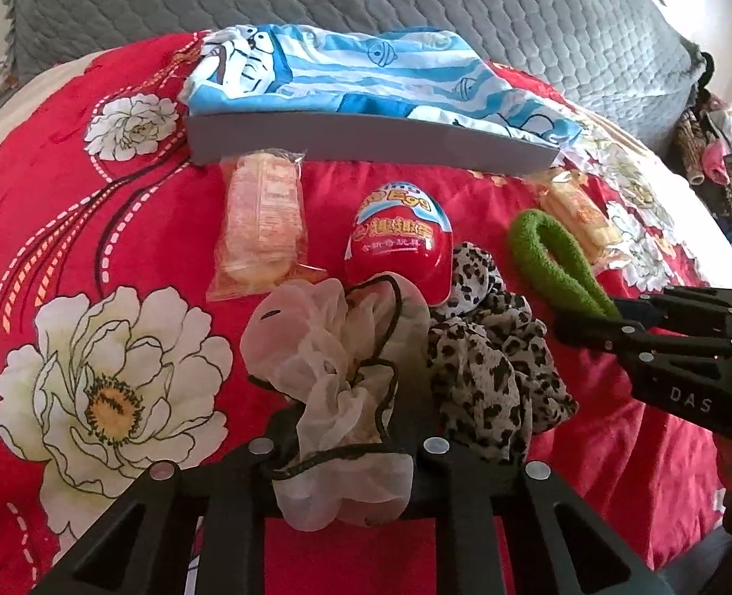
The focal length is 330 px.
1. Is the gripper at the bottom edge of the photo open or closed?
The gripper is open, with its two jaws visibly apart.
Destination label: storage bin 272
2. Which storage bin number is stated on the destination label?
Bin 272
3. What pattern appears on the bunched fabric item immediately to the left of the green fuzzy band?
Black spotted animal print
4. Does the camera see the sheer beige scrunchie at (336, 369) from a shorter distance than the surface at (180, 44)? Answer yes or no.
Yes.
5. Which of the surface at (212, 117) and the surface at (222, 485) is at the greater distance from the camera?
My answer is the surface at (212, 117).
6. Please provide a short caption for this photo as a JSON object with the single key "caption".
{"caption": "Black grippers above a red floral cloth with fabric hair ties, wrapped snacks and a red egg-shaped package"}
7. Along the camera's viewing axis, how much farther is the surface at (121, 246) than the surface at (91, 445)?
My estimate is 4.7 centimeters.
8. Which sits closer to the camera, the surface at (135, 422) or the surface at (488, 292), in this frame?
The surface at (135, 422) is closest.
